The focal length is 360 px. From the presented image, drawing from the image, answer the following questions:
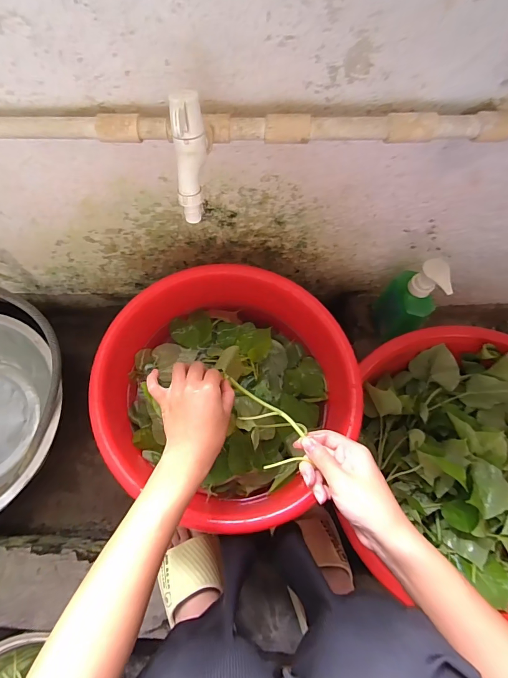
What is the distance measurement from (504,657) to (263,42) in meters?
0.520

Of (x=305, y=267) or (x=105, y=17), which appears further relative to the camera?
(x=305, y=267)

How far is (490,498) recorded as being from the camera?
1.712ft

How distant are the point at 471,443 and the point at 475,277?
1.092ft

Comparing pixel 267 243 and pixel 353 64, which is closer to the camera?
pixel 353 64

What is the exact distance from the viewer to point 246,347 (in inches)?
22.94

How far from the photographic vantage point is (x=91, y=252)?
0.616m

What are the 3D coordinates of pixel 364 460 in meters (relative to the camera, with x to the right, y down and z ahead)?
(0.100, 0.111, 0.348)

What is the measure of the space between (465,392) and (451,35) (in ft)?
1.589

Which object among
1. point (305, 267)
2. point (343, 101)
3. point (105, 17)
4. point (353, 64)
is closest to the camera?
point (105, 17)

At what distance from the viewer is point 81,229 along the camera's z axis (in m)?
0.552

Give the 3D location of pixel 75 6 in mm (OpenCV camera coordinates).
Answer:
(-148, -272, 275)

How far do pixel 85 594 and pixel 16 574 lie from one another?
0.443 m

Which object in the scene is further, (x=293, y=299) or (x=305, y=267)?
(x=305, y=267)

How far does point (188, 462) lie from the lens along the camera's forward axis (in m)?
0.343

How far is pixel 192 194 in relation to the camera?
1.006 feet

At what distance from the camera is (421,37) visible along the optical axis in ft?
1.036

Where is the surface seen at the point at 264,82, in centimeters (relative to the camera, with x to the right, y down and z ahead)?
(0.8, -24.9, 34.3)

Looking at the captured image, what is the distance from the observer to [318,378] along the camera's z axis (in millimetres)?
563

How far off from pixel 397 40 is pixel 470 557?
0.615 m

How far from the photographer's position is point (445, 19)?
30.3 cm

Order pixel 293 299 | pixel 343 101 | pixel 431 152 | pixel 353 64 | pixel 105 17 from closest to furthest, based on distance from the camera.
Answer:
1. pixel 105 17
2. pixel 353 64
3. pixel 343 101
4. pixel 431 152
5. pixel 293 299

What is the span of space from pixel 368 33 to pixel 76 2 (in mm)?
244
